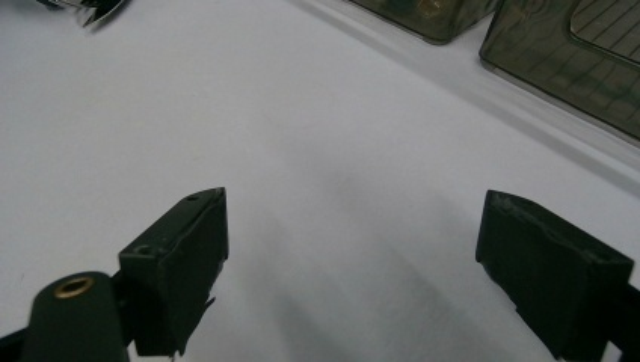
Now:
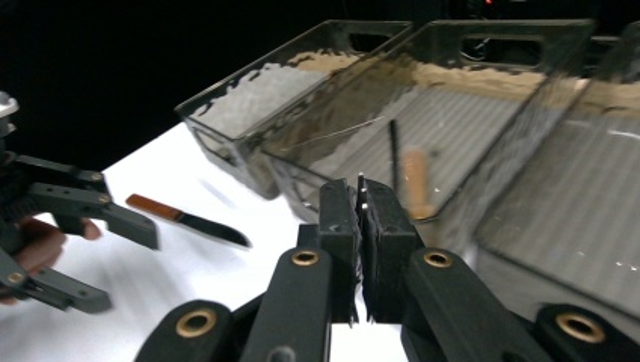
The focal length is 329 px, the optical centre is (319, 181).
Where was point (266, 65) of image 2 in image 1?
out of view
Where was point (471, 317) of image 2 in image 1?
on the gripper
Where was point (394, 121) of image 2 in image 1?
out of view
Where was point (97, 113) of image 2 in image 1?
out of view
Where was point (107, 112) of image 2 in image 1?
out of view
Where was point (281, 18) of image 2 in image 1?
out of view
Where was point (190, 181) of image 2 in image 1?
out of view
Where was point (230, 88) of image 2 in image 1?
out of view
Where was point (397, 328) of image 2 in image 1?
[402, 63]
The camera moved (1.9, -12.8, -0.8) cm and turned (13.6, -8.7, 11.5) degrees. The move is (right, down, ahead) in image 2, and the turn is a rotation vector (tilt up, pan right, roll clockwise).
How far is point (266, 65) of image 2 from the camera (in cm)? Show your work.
Same point in image 1: out of view, so can't triangulate
Depth ≈ 44.4 cm
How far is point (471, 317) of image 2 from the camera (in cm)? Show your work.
Same point in image 1: it moves with the camera, so can't triangulate
Depth ≈ 5.2 cm
